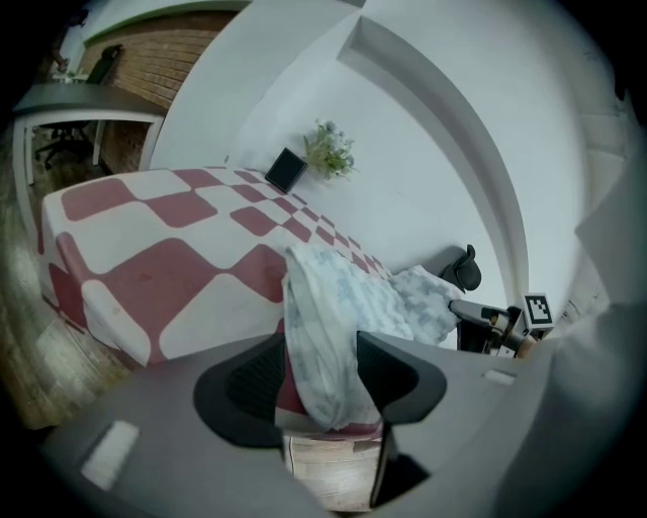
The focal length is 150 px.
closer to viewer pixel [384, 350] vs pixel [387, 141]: pixel [384, 350]
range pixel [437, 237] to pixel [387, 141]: 20.0 inches
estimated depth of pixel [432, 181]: 21.5 inches
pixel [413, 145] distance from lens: 19.2 inches
